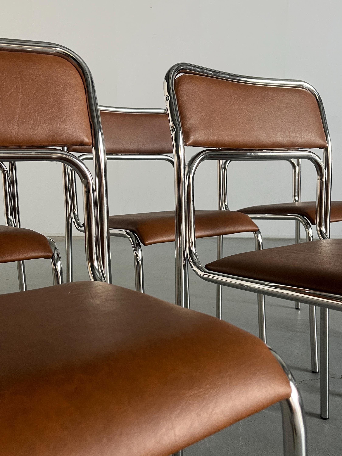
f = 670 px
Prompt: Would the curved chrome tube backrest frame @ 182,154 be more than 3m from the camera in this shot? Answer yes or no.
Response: no

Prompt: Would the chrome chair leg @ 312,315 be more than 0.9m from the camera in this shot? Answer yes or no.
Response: yes

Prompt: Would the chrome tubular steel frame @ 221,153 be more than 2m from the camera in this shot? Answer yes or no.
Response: no

